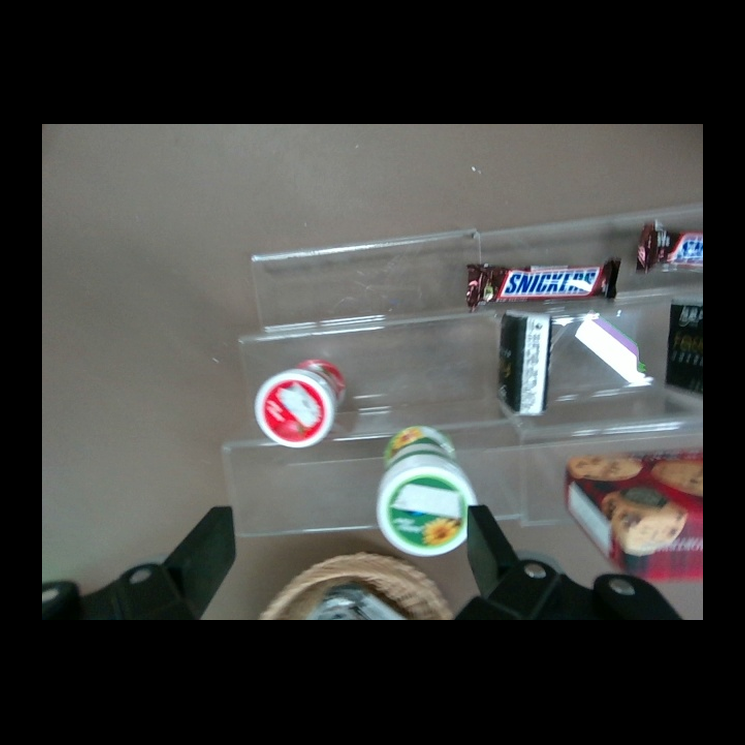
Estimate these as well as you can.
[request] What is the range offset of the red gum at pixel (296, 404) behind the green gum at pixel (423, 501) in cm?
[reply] 5.9 cm
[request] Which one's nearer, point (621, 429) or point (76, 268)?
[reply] point (621, 429)
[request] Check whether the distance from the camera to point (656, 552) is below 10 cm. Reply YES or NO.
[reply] NO
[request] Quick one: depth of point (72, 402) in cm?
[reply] 46.7 cm
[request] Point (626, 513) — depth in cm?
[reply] 22.7 cm
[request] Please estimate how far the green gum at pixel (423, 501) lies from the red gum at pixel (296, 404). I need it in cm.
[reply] 11.2 cm
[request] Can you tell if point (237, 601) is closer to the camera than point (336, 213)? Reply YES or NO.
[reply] NO
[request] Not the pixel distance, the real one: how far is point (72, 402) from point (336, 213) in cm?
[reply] 38.1 cm
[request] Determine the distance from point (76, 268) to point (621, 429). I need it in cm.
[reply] 56.3 cm
